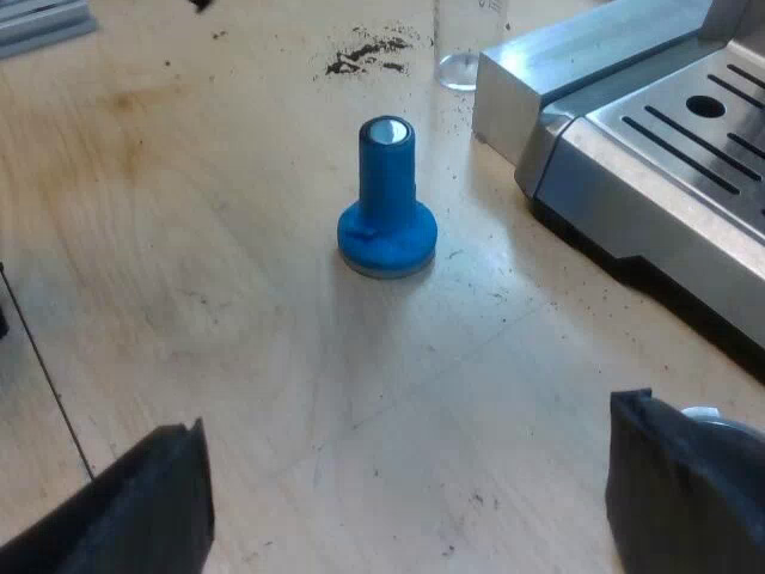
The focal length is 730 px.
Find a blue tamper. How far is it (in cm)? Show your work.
Pixel: (386, 197)
Endpoints: (387, 115), (387, 278)
Apparent span = 278 - 115 = 163 px
Actual span ≈ 7.7 cm
Depth = focal length · actual span / apparent span = 730 · 7.7 / 163 = 34.5 cm
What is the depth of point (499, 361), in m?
0.327
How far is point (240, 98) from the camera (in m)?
0.459
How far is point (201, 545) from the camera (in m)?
0.107
